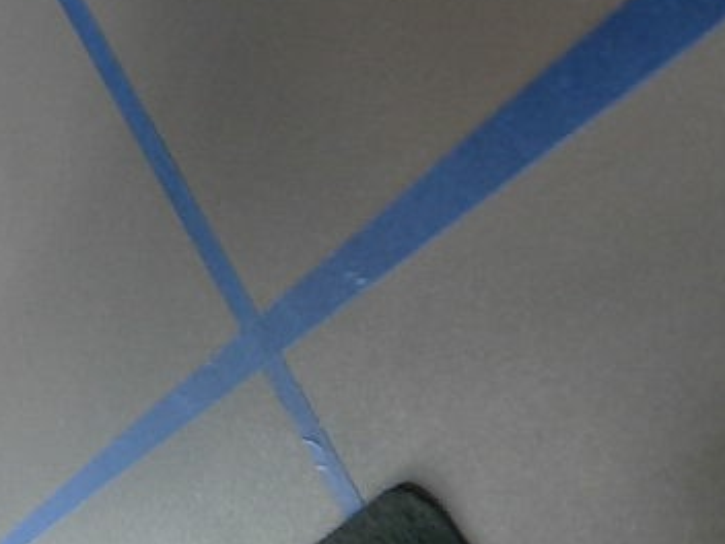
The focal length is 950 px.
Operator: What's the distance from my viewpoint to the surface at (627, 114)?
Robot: About 13.3 cm
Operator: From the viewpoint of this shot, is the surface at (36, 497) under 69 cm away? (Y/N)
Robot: Y
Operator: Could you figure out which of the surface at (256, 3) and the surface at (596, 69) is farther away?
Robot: The surface at (256, 3)
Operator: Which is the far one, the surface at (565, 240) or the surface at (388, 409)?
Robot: The surface at (388, 409)
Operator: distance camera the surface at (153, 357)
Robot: About 27.2 cm
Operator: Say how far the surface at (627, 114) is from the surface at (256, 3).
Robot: About 8.3 cm
